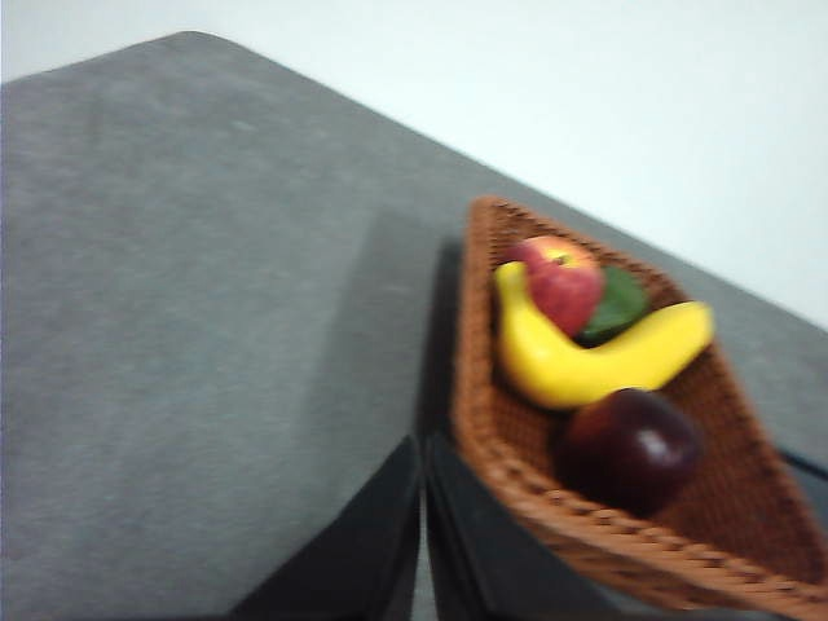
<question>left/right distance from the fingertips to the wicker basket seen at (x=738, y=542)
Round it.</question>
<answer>Right by 16 cm.</answer>
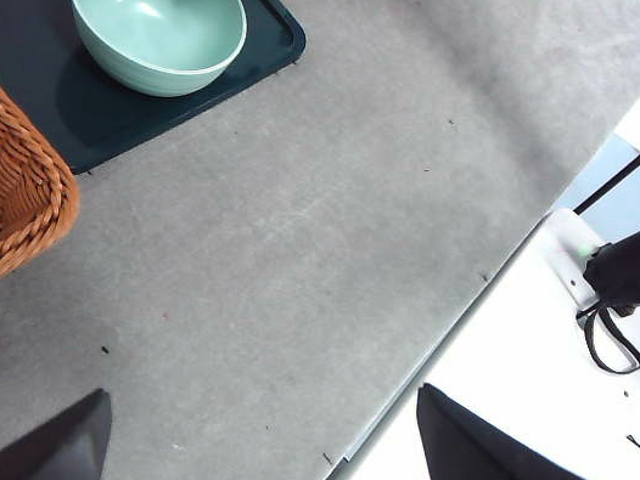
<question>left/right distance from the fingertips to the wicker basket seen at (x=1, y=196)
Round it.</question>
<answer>Left by 15 cm.</answer>
